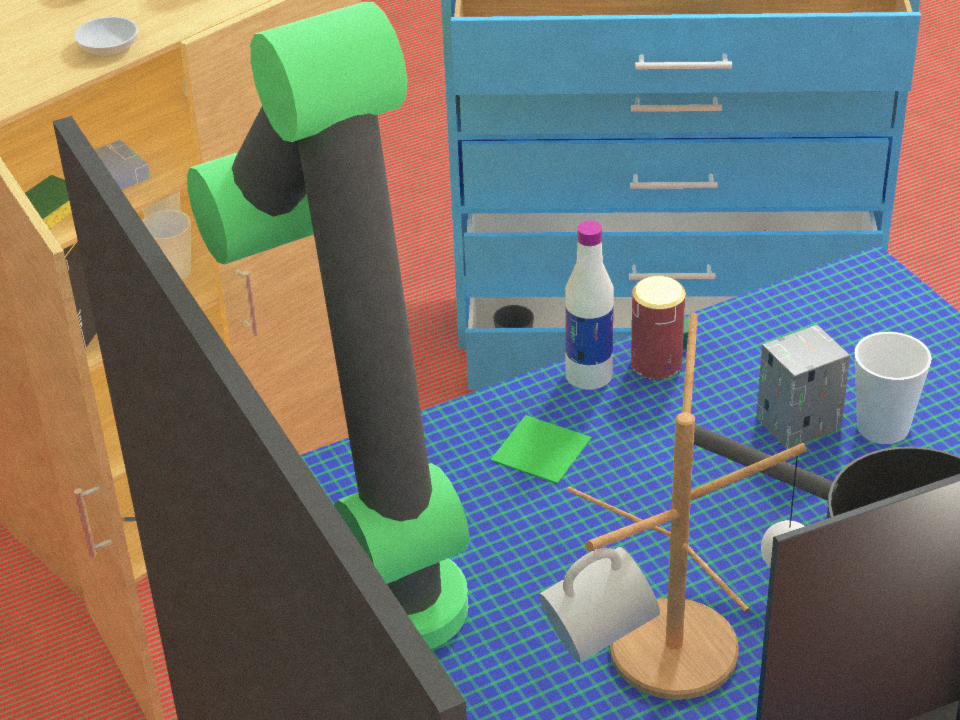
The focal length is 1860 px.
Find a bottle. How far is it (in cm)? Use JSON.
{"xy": [589, 313], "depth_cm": 229.8}
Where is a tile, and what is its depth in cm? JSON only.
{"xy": [541, 449], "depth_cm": 228.7}
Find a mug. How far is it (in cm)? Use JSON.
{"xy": [599, 602], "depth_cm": 181.1}
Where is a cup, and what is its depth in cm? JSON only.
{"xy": [889, 384], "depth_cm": 220.3}
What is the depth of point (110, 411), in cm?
312.8
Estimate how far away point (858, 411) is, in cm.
227.6
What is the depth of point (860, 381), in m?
2.23
